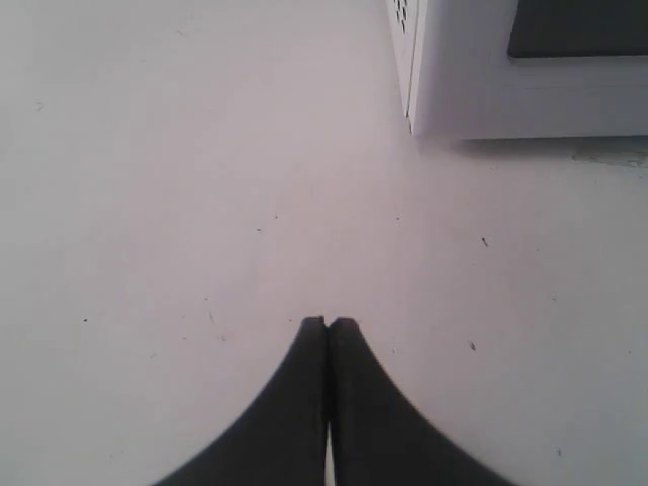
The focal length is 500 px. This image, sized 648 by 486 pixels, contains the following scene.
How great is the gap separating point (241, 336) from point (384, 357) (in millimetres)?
68

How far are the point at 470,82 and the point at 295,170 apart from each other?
12.4cm

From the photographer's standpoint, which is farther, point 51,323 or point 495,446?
point 51,323

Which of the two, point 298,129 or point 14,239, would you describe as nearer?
point 14,239

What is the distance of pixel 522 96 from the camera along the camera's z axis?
295 mm

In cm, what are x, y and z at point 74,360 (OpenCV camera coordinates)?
(-11.3, 6.4, 23.0)

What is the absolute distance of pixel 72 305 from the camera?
25.4 centimetres

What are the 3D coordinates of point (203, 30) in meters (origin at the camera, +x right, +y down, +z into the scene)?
(-0.122, -0.194, 0.512)

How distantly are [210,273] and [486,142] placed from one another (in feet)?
0.718

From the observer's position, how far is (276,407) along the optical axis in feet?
0.257

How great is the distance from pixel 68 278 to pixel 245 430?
0.756ft

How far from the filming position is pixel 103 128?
37.6cm

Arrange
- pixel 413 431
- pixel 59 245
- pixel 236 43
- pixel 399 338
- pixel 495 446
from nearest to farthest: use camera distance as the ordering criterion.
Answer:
pixel 413 431 → pixel 495 446 → pixel 399 338 → pixel 59 245 → pixel 236 43

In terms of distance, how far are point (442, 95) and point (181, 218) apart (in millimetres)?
172

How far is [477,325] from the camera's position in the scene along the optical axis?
9.63 inches

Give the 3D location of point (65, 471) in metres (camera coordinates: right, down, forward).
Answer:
(-0.099, 0.097, 0.194)

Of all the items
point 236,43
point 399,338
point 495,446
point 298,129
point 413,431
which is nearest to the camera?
point 413,431

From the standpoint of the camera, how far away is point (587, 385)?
0.221 meters

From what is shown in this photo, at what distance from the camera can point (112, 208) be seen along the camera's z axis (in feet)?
1.012

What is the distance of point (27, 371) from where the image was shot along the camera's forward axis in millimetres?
226

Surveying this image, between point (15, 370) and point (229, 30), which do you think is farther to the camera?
point (229, 30)

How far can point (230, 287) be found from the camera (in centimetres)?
26.2

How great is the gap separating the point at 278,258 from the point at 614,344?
170 millimetres
